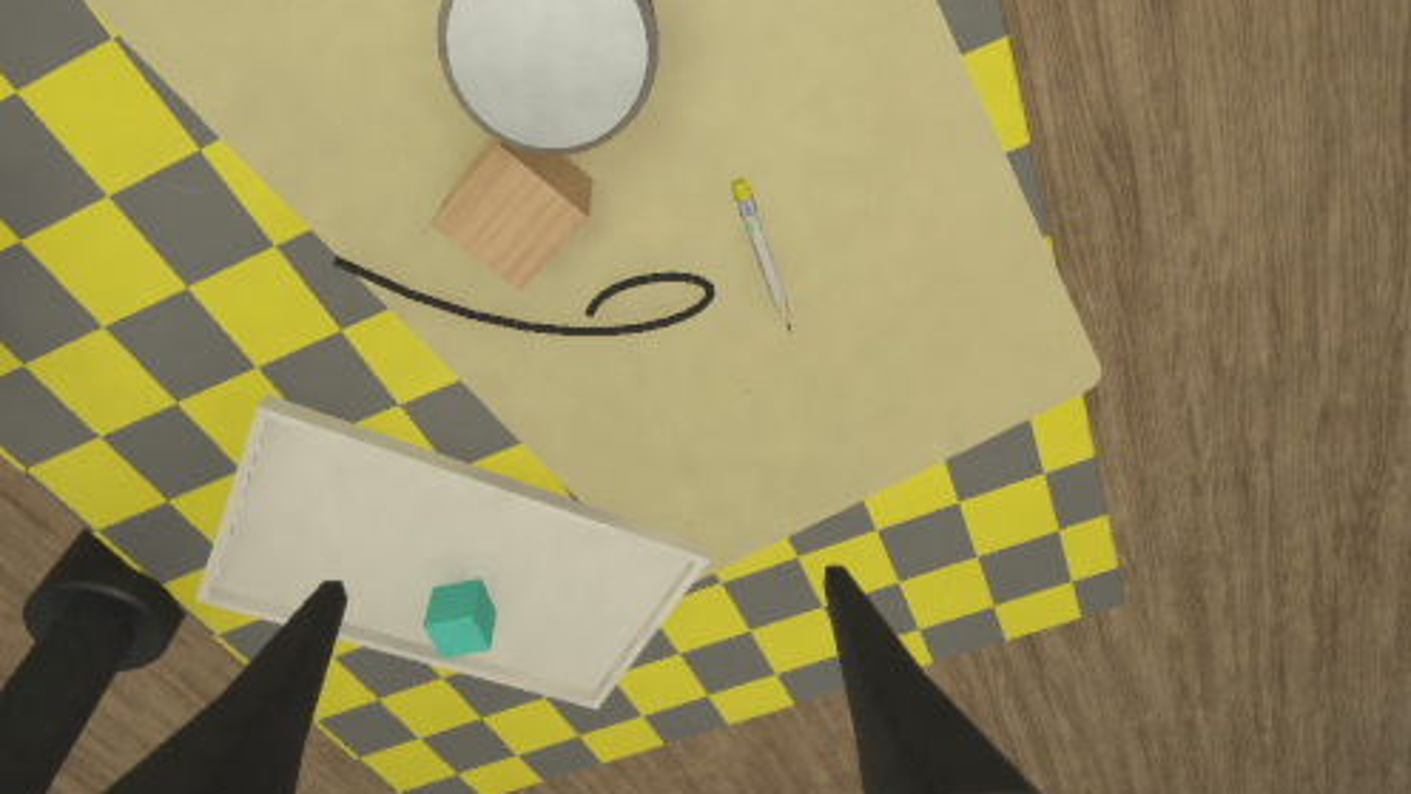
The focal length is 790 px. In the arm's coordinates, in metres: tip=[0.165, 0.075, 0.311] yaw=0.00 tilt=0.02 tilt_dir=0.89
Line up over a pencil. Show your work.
Pencil: at (760, 249)
Where the gripper would land: (610, 90)
Offset right in the picture ≈ 0.076 m
Offset up in the picture ≈ -0.081 m
Picture right, in the arm's axes = (cos(yaw), sin(yaw)) = (cos(0.00), sin(0.00)) = (1.000, 0.000)
Picture up, in the arm's axes = (-sin(yaw), cos(yaw)) = (0.000, 1.000)
Move = offset right * picture right + offset up * picture up = 0.076 * (1.000, 0.000) + (-0.081) * (0.000, 1.000) = (0.076, -0.081) m
Target = tip + move = (0.165, 0.075) + (0.076, -0.081) = (0.241, -0.006) m
Distance to move = sqrt(0.076^2 + (-0.081)^2) = 0.111 m
Lined up before the move (within 0.02 m)? 0.111 >= 0.02, so no
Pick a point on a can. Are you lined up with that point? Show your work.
Can: at (550, 32)
Where the gripper would land: (610, 90)
Offset right in the picture ≈ -0.016 m
Offset up in the picture ≈ 0.047 m
Picture right, in the arm's axes = (cos(yaw), sin(yaw)) = (cos(0.00), sin(0.00)) = (1.000, 0.000)
Picture up, in the arm's axes = (-sin(yaw), cos(yaw)) = (0.000, 1.000)
Move = offset right * picture right + offset up * picture up = -0.016 * (1.000, 0.000) + 0.047 * (0.000, 1.000) = (-0.016, 0.047) m
Target = tip + move = (0.165, 0.075) + (-0.016, 0.047) = (0.149, 0.122) m
Distance to move = sqrt((-0.016)^2 + 0.047^2) = 0.050 m
Lined up (within 0.02 m)? 0.050 >= 0.02, so no
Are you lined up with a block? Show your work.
Block: at (516, 209)
Where the gripper would land: (610, 90)
Offset right in the picture ≈ -0.043 m
Offset up in the picture ≈ -0.039 m
Picture right, in the arm's axes = (cos(yaw), sin(yaw)) = (cos(0.00), sin(0.00)) = (1.000, 0.000)
Picture up, in the arm's axes = (-sin(yaw), cos(yaw)) = (0.000, 1.000)
Move = offset right * picture right + offset up * picture up = -0.043 * (1.000, 0.000) + (-0.039) * (0.000, 1.000) = (-0.043, -0.039) m
Target = tip + move = (0.165, 0.075) + (-0.043, -0.039) = (0.122, 0.036) m
Distance to move = sqrt((-0.043)^2 + (-0.039)^2) = 0.058 m
Lined up (within 0.02 m)? 0.058 >= 0.02, so no
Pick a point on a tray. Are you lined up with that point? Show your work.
Tray: at (439, 533)
Where the gripper would land: (610, 90)
Offset right in the picture ≈ -0.122 m
Offset up in the picture ≈ -0.282 m
Picture right, in the arm's axes = (cos(yaw), sin(yaw)) = (cos(0.00), sin(0.00)) = (1.000, 0.000)
Picture up, in the arm's axes = (-sin(yaw), cos(yaw)) = (0.000, 1.000)
Move = offset right * picture right + offset up * picture up = -0.122 * (1.000, 0.000) + (-0.282) * (0.000, 1.000) = (-0.122, -0.282) m
Target = tip + move = (0.165, 0.075) + (-0.122, -0.282) = (0.043, -0.207) m
Distance to move = sqrt((-0.122)^2 + (-0.282)^2) = 0.307 m
Lined up (within 0.02 m)? 0.307 >= 0.02, so no
